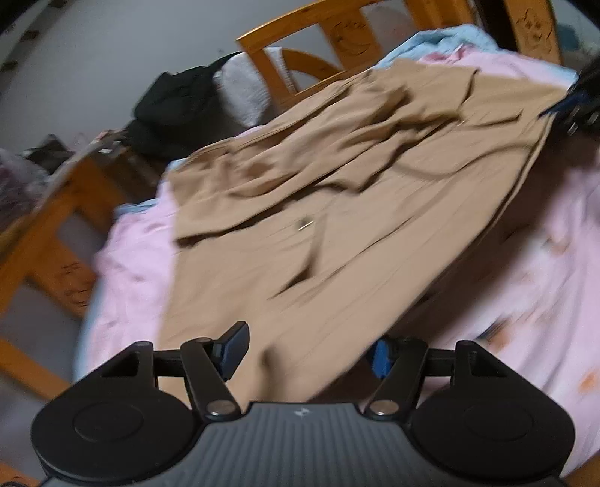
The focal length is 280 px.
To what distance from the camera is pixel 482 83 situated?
281 mm

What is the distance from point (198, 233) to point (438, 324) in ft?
0.922

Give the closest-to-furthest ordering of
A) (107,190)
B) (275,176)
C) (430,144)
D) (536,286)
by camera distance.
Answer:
(536,286), (430,144), (275,176), (107,190)

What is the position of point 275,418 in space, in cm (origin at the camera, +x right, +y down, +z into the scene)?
(-0.7, 3.6, 5.6)

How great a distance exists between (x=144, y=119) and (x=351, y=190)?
877mm

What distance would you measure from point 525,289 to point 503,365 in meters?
0.084

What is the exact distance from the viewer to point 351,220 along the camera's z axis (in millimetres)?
227

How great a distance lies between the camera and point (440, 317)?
0.144m

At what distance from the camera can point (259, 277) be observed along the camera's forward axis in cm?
22.2

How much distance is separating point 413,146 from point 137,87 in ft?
7.053

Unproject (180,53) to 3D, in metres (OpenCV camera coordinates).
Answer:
(-0.874, -1.456, 1.437)

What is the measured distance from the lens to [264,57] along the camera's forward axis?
0.517 m

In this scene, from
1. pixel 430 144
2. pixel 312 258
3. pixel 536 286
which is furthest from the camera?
pixel 430 144

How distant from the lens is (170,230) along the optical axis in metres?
0.440

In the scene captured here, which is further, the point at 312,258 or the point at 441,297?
the point at 312,258

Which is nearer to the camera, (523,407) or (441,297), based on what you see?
(523,407)

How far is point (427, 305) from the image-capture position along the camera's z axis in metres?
0.151

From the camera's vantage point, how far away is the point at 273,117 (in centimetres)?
97.3

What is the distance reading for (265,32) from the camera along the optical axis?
47.5 centimetres

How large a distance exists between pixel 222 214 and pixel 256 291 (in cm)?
17.0

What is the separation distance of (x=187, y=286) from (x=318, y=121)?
0.874 feet

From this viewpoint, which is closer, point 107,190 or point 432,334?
point 432,334

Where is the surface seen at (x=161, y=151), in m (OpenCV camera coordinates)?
(-0.495, -0.373, 0.838)
